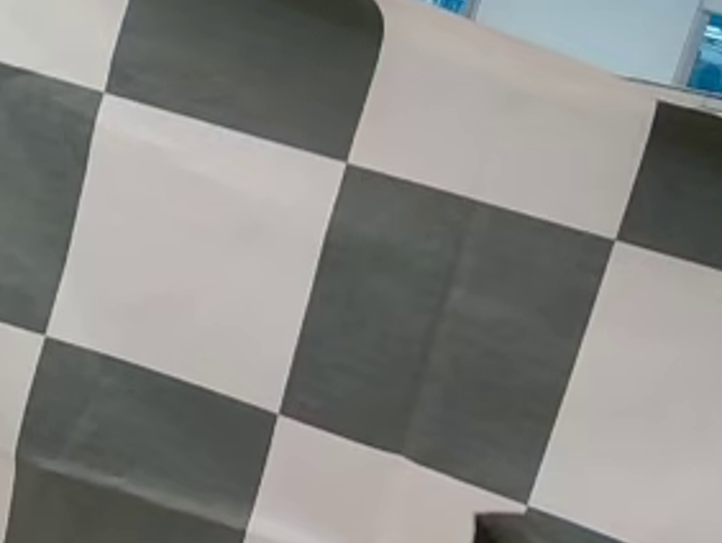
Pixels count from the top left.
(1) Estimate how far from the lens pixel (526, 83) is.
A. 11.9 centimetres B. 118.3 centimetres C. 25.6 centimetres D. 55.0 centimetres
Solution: D
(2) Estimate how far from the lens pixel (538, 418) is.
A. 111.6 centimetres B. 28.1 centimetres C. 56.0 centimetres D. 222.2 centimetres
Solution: C
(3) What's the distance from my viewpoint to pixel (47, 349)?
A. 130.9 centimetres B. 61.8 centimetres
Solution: B
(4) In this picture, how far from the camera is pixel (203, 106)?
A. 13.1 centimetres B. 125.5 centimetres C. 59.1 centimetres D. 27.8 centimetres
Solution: C
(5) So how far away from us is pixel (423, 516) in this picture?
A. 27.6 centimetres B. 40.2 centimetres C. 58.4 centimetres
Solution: C
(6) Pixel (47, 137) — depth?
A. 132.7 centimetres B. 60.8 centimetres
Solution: B
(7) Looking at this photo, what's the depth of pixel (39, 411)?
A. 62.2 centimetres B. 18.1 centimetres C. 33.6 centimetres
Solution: A
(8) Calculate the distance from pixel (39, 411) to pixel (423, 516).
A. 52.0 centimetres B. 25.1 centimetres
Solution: B
